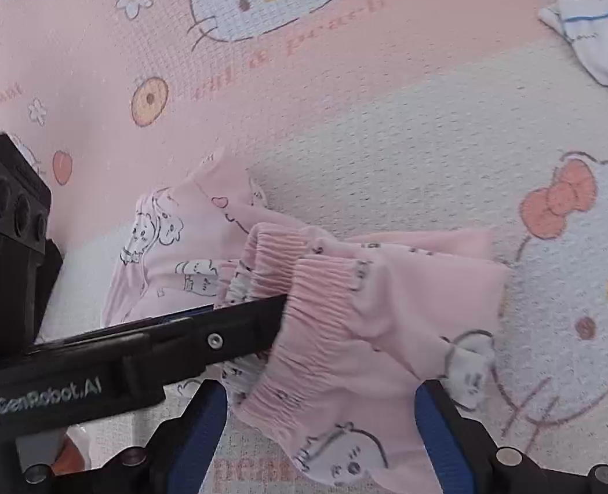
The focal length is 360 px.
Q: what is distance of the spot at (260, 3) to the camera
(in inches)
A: around 12.8 inches
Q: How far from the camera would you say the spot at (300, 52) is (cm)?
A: around 30.9 centimetres
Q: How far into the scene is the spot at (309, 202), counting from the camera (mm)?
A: around 238 millimetres
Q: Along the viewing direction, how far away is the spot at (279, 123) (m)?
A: around 0.287 metres
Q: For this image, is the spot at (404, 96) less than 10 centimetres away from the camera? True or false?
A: false
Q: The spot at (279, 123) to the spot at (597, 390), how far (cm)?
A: around 28.6 centimetres
